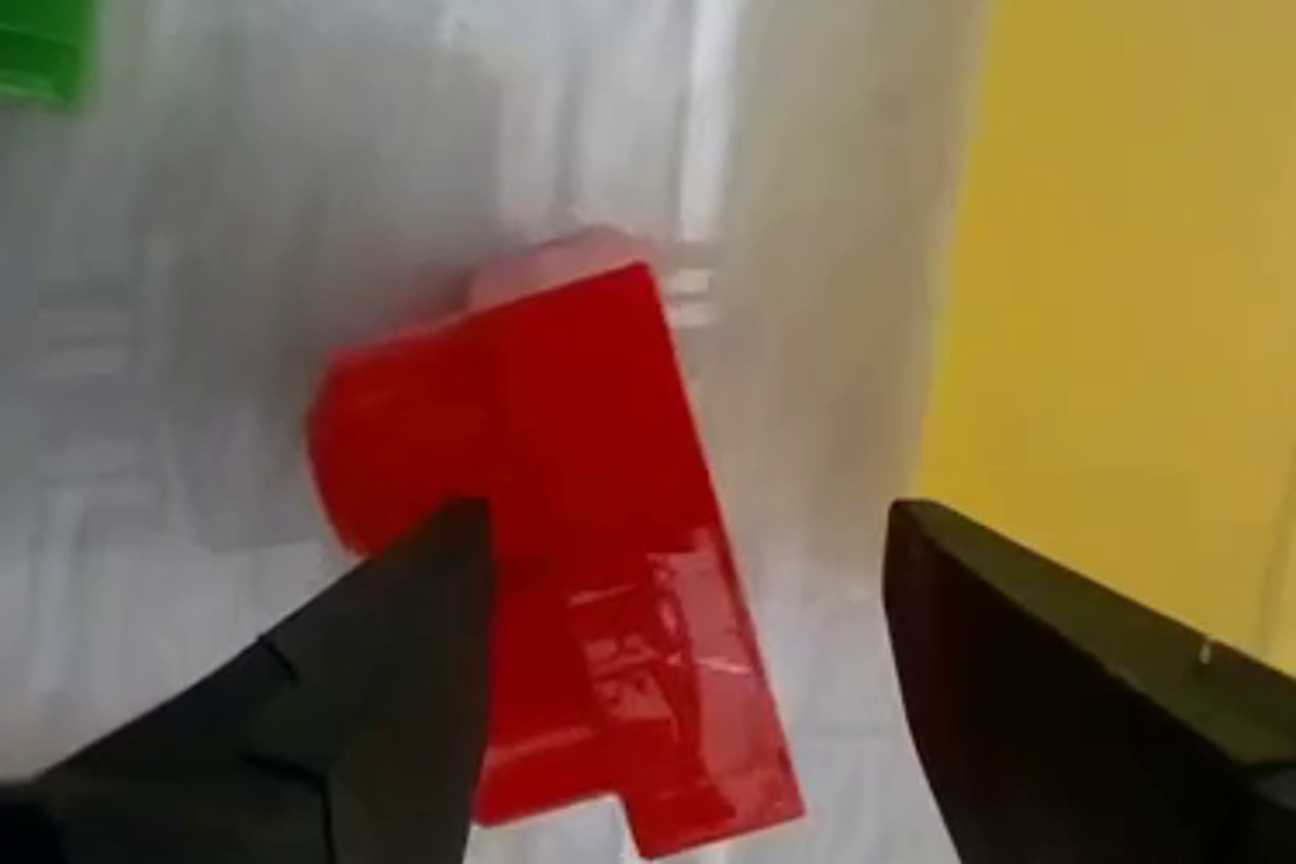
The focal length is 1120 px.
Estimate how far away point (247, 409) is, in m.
0.14
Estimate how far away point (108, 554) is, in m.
0.14
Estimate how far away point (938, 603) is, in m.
0.09
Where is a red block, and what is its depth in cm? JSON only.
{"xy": [520, 409], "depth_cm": 11.4}
